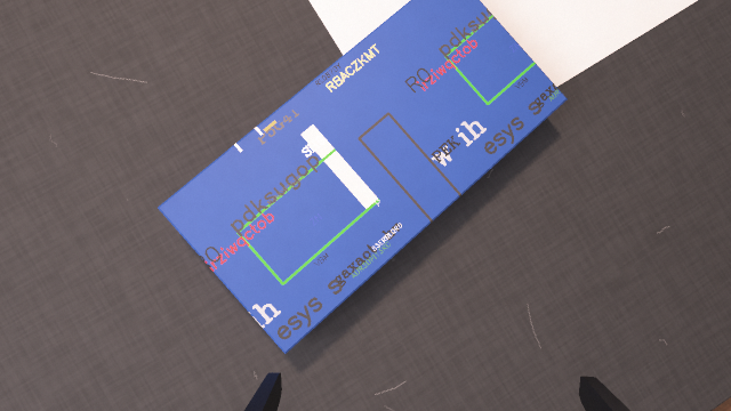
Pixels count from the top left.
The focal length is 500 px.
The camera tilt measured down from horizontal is 83 deg.
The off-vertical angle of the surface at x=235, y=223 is 90 deg.
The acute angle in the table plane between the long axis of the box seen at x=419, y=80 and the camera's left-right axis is 42 deg.
